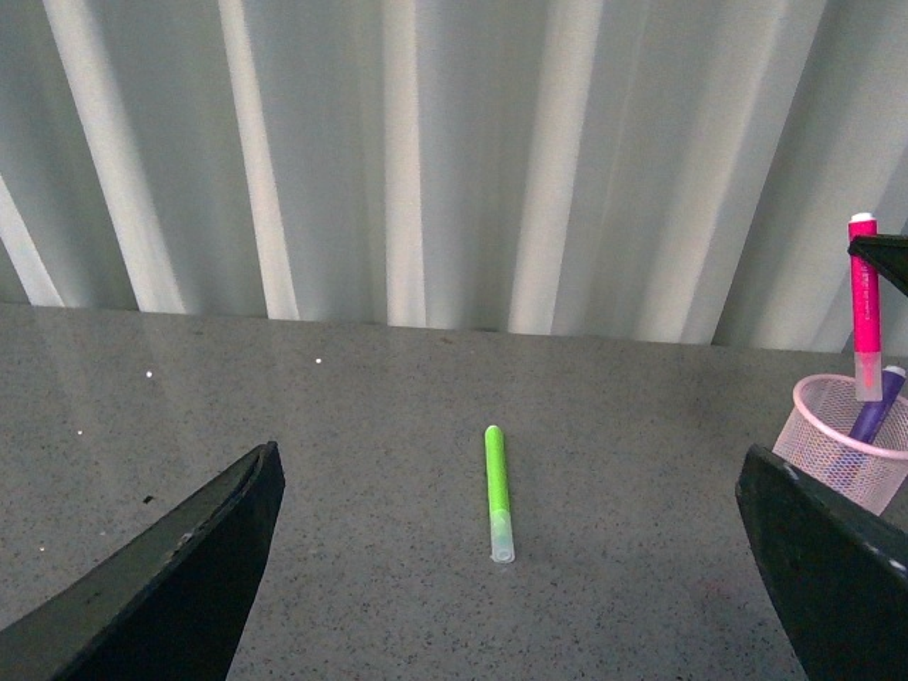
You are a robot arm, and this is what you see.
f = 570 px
What is the forward (approach-axis) distance from the jaw tips to the green marker at [500, 507]?
23.5 cm
Which direction, left or right, aligns the end effector with the pink pen at [866, 283]?
Right
How far above or below the gripper's pointing line does the green marker at [500, 507] sit in the in-hand camera?
Down 25.0 cm
